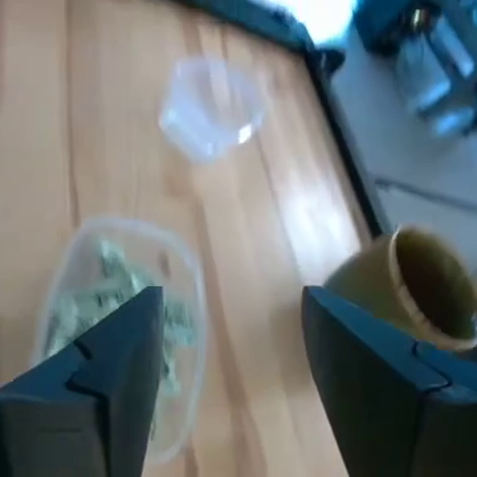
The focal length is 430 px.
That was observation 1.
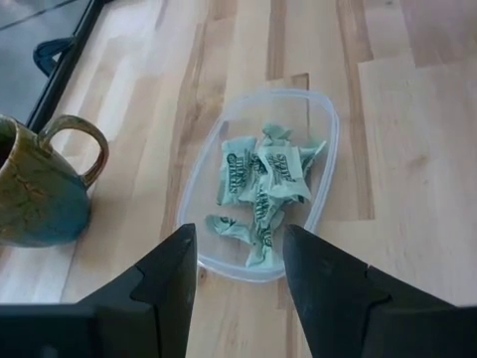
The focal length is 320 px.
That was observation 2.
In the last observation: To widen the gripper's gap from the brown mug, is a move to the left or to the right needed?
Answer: Right
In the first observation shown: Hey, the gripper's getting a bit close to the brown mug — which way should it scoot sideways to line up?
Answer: Right
